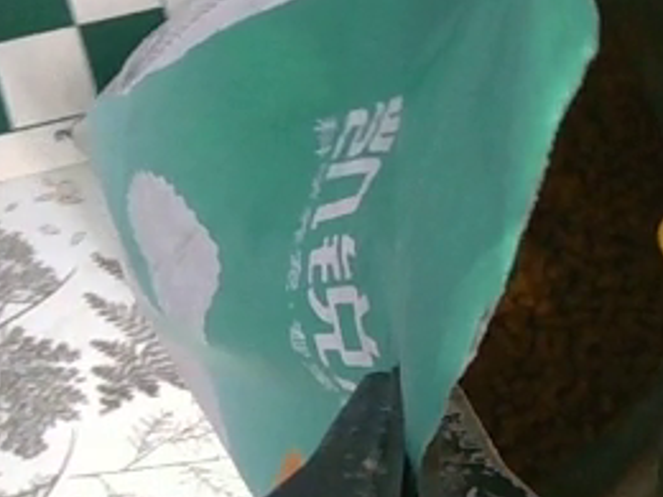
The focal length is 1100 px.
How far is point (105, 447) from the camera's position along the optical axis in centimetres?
49.7

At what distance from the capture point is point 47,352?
1.606 feet

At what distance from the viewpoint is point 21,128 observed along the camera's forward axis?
0.475m

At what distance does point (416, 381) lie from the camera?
4.85 inches

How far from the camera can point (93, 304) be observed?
48.9cm

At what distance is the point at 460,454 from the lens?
10.6 centimetres

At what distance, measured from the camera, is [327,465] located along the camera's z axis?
104 millimetres

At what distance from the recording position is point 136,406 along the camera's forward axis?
0.495m
